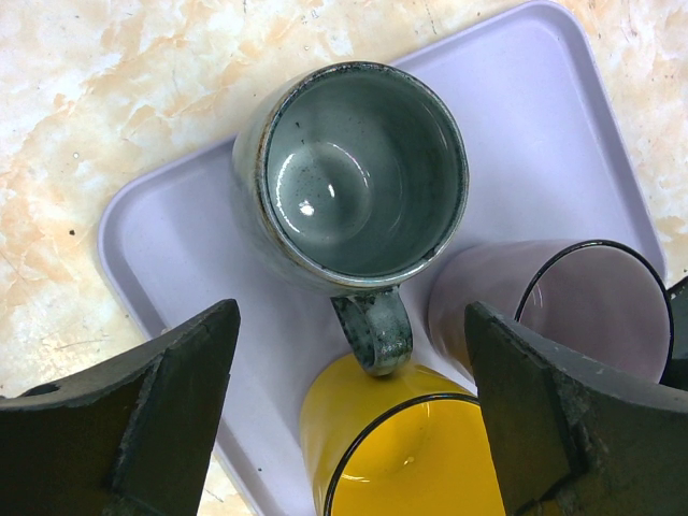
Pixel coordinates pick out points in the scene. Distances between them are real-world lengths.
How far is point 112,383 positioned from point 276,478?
7.18 inches

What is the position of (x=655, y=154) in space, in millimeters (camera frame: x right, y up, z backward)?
(219, 75, -297)

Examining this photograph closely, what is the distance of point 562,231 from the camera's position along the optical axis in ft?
0.905

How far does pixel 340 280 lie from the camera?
146 mm

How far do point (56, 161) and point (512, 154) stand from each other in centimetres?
25.0

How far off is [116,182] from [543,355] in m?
0.202

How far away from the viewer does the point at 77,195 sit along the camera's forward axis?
200 mm

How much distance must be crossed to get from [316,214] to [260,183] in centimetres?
8.6

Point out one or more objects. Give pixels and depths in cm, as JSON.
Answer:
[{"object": "lavender tray", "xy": [538, 130], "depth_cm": 26.6}, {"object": "grey-green mug", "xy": [361, 172], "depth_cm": 22.2}, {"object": "yellow cup", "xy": [398, 452], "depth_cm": 23.8}]

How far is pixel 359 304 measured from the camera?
0.167m

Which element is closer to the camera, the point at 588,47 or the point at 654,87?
the point at 588,47

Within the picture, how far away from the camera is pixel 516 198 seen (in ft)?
0.867

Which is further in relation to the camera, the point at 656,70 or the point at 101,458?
the point at 656,70

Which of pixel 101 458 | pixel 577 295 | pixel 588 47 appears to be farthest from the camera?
pixel 588 47

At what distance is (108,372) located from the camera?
86mm

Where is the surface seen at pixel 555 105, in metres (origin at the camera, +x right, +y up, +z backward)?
(0.132, 0.098, -0.268)

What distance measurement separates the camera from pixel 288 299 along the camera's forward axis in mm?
228

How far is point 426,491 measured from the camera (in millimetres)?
217
